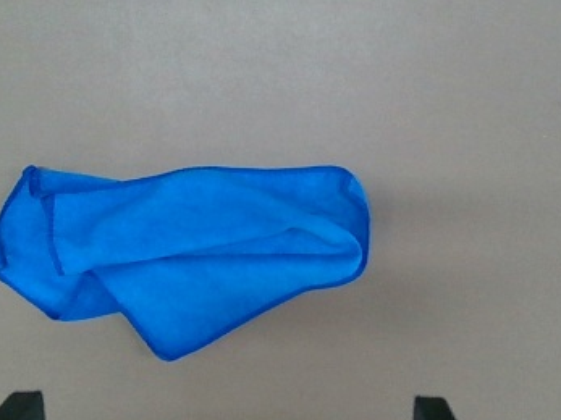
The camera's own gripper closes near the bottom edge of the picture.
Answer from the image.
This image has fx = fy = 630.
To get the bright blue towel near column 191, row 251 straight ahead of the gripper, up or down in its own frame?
Down.
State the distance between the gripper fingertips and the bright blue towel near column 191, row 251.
Around 38.1 cm.
